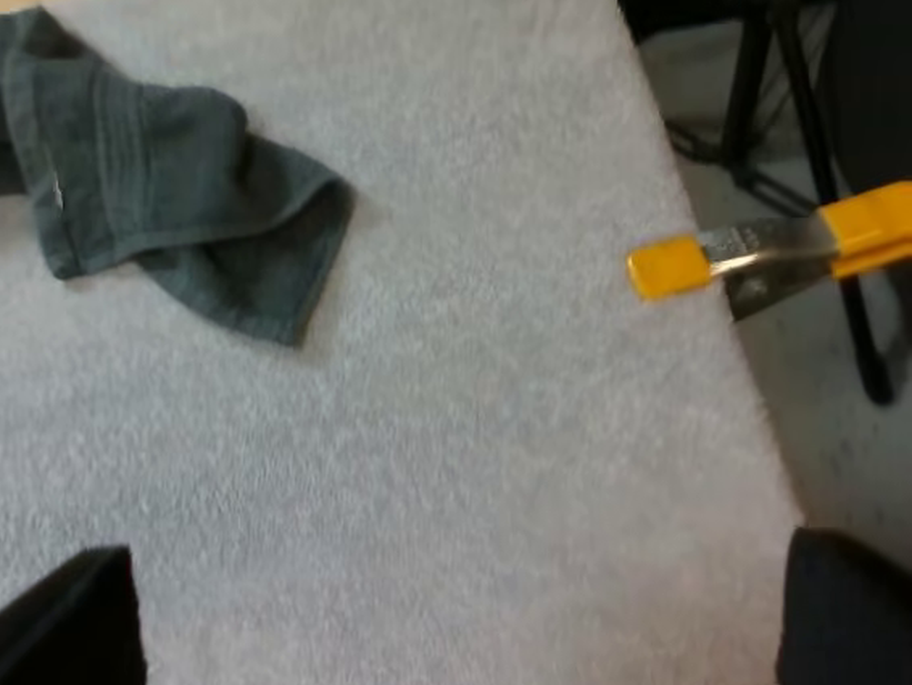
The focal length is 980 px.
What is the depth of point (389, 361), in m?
0.445
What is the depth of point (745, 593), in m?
0.387
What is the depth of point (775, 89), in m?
1.135
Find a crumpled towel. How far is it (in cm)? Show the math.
Position in the image: (124, 170)
Edges: (63, 279), (149, 84)
Size in the image = √((149 - 63)² + (279 - 84)²) = 213 px
Physical size ≈ 10.5 cm
Depth = focal length × physical size / size in the image = 980 × 10.5 / 213 = 48.3 cm
